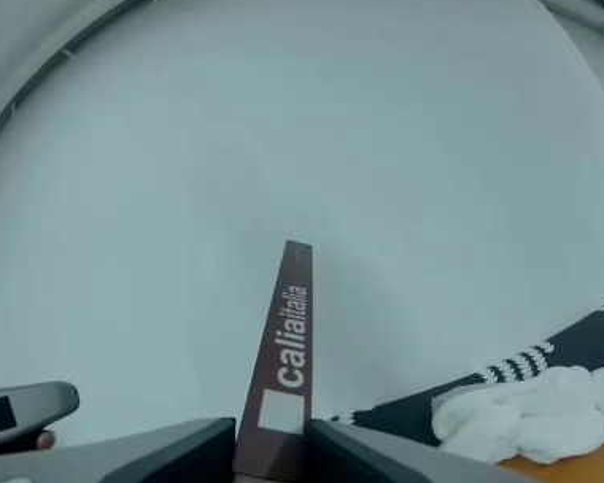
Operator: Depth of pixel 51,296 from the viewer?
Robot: 27.8 in.
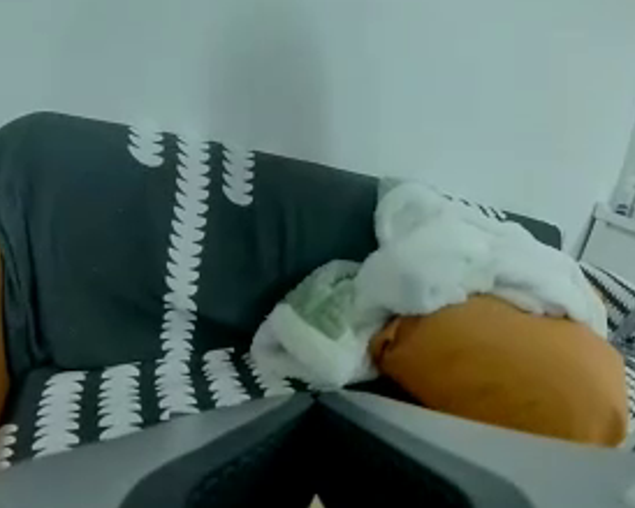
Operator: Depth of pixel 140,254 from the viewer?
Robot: 15.9 in.
